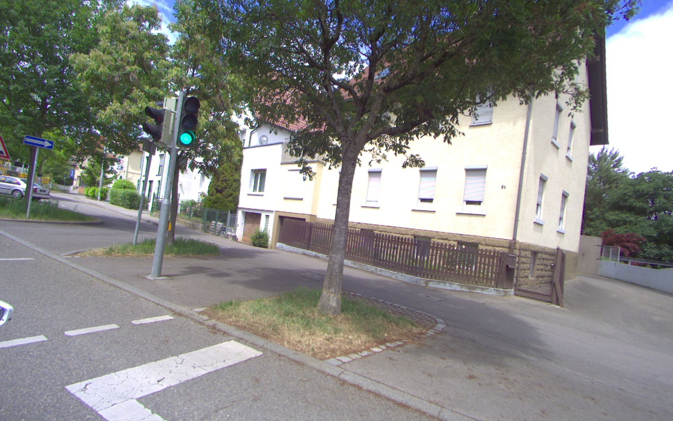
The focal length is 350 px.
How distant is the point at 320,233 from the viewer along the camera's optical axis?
13.9m

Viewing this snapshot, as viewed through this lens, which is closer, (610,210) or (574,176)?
(574,176)

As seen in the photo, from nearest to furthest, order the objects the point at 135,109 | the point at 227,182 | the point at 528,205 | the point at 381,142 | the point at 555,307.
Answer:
1. the point at 381,142
2. the point at 135,109
3. the point at 555,307
4. the point at 528,205
5. the point at 227,182

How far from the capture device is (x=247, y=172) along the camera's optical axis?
901 inches

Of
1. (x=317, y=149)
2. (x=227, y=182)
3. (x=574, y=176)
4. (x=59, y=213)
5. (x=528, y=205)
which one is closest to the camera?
(x=317, y=149)

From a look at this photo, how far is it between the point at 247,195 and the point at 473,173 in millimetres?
14746

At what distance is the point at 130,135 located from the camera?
1666cm

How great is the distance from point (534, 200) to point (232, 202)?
17.5m

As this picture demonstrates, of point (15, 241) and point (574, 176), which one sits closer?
point (15, 241)

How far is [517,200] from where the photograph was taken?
37.6ft

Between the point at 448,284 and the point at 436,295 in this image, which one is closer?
the point at 436,295

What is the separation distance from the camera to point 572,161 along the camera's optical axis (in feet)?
50.6

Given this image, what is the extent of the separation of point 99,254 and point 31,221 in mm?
6409

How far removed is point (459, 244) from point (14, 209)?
16.4m

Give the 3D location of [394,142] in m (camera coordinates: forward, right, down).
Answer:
(5.85, 0.95, -1.25)

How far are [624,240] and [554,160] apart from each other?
2130 cm

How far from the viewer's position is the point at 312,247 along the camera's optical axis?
1422 centimetres

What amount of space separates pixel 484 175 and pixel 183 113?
10.2 m

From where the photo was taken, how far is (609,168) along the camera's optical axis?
3656 cm

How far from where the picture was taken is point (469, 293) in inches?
404

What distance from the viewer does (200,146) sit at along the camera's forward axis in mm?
11338

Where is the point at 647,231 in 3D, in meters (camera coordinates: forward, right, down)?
(28.09, 25.18, 0.92)

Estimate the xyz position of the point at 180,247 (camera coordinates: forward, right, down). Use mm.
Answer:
(9965, -4542, 750)
